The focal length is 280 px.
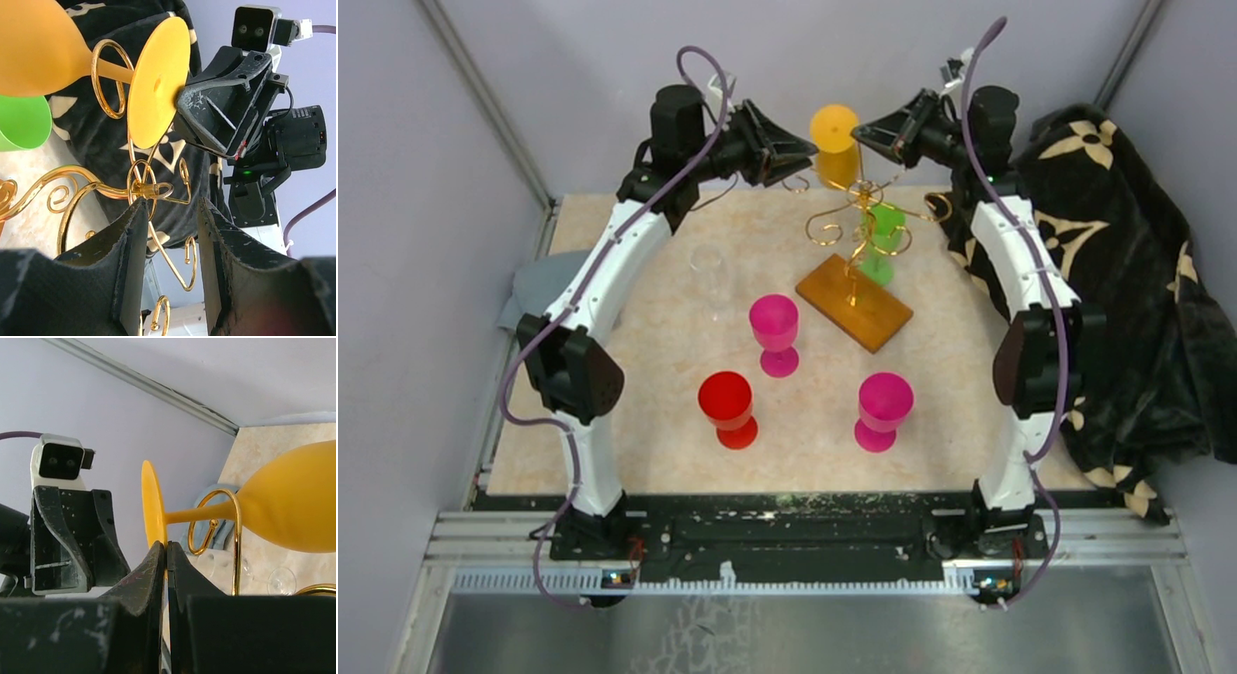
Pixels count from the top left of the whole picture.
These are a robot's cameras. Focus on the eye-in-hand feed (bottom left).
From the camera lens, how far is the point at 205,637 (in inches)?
1.23

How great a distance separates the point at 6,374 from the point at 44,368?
0.09 m

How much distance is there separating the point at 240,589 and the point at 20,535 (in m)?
0.47

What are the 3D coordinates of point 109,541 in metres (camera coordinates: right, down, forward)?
(-0.052, 0.032, 0.246)

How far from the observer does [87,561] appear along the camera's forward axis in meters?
0.26

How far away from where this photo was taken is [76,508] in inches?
10.92

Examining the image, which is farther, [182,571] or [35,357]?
[35,357]

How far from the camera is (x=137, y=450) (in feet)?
2.73

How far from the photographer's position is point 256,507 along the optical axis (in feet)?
0.55

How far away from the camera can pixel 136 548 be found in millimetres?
910

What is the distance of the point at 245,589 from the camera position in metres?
0.60

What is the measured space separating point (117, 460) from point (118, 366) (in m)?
0.26

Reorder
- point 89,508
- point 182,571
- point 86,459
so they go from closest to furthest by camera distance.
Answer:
point 182,571 → point 89,508 → point 86,459

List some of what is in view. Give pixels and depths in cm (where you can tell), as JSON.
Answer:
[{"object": "yellow wine glass", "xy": [330, 506]}, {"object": "stem", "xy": [193, 514], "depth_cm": 16.8}]

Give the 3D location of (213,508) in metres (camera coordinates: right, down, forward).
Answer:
(0.029, 0.002, 0.173)

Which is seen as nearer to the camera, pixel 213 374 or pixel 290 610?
pixel 290 610

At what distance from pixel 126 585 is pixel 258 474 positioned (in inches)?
5.06

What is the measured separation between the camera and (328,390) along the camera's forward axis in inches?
18.31
